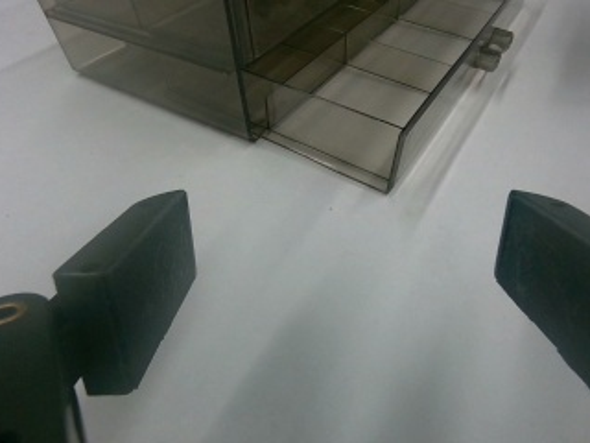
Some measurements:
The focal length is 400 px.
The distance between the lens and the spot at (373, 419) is 0.11 m.
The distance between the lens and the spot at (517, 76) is 0.22 m.
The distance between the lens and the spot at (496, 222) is 0.15 m.
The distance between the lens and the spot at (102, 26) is 0.19 m.
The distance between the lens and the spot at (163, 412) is 0.11 m.
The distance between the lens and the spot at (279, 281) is 0.14 m.
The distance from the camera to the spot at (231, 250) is 0.15 m.
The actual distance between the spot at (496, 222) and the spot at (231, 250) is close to 0.10 m.
